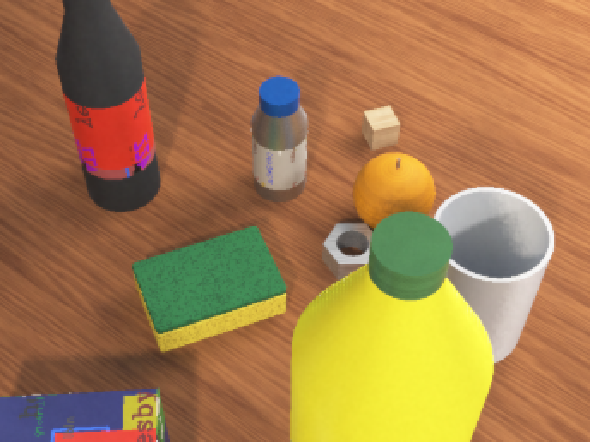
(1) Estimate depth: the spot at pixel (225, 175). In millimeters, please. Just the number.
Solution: 789
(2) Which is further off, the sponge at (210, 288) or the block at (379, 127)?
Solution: block
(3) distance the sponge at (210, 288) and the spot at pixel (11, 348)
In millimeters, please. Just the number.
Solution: 153
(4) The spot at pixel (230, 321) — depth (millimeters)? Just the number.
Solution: 682
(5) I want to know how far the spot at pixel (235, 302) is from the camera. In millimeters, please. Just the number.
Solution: 672
